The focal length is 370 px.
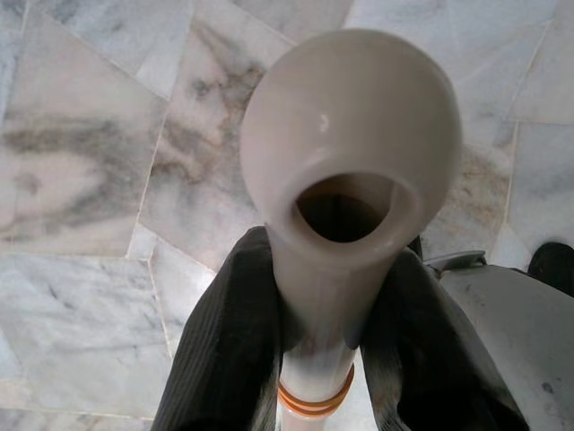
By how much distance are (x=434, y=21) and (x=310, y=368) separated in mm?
684

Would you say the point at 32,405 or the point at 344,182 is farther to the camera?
the point at 32,405

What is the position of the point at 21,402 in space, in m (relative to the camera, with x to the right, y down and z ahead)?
(-0.566, 0.397, 0.779)

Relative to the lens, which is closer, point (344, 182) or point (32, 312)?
point (344, 182)

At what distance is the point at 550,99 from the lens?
0.602 meters

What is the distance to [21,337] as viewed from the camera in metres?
0.766

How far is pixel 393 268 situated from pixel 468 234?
0.619m

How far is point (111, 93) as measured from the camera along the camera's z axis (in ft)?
2.291

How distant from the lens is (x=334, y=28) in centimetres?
63.0

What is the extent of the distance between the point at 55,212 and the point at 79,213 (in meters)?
0.053

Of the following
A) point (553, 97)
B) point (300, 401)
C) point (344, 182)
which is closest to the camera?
point (344, 182)

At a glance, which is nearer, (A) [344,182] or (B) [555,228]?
(A) [344,182]

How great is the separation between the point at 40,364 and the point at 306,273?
36.50 inches

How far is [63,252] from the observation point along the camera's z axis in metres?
0.737

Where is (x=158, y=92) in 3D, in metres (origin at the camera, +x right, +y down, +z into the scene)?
(-0.243, -0.231, 0.686)

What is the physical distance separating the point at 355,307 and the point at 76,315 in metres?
0.832

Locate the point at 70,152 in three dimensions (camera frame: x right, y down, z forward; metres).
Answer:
(-0.428, -0.125, 0.717)

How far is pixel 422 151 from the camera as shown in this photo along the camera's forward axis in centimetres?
6.1

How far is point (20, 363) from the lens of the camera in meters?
0.772

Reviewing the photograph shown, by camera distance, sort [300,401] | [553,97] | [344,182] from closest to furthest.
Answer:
[344,182] < [300,401] < [553,97]

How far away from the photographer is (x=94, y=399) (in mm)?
759

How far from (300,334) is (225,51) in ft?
2.216

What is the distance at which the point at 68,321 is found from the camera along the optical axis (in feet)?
2.460
